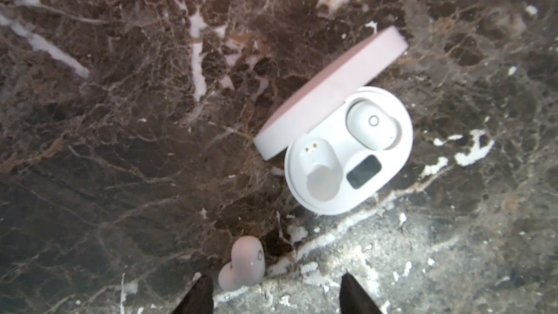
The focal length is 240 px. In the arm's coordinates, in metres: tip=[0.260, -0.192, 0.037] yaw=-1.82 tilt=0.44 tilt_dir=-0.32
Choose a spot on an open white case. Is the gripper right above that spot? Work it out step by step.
Open white case: at (348, 201)
Spot straight below the gripper: (270, 257)
Error right in the picture ≈ 0.033 m
Error up in the picture ≈ 0.031 m
Picture right, in the arm's axes = (cos(yaw), sin(yaw)) = (cos(-1.82), sin(-1.82)) = (-0.247, -0.969)
Picture up, in the arm's axes = (-sin(yaw), cos(yaw)) = (0.969, -0.247)
Move = error right · picture right + error up · picture up = 0.033 · (-0.247, -0.969) + 0.031 · (0.969, -0.247) = (0.022, -0.040) m
Goal = tip + move = (0.260, -0.192) + (0.022, -0.040) = (0.282, -0.232) m
Distance to move = √(0.022² + (-0.040)²) = 0.046 m
Lined up (within 0.02 m)? 0.046 ≥ 0.02, so no
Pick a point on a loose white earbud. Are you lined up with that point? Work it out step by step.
Loose white earbud: at (242, 263)
Spot straight below the gripper: (270, 257)
Error right in the picture ≈ -0.013 m
Error up in the picture ≈ 0.004 m
Picture right, in the arm's axes = (cos(yaw), sin(yaw)) = (cos(-1.82), sin(-1.82)) = (-0.247, -0.969)
Picture up, in the arm's axes = (-sin(yaw), cos(yaw)) = (0.969, -0.247)
Move = error right · picture right + error up · picture up = -0.013 · (-0.247, -0.969) + 0.004 · (0.969, -0.247) = (0.007, 0.012) m
Goal = tip + move = (0.260, -0.192) + (0.007, 0.012) = (0.267, -0.180) m
Distance to move = √(0.007² + 0.012²) = 0.014 m
Lined up (within 0.02 m)? 0.014 < 0.02, so yes
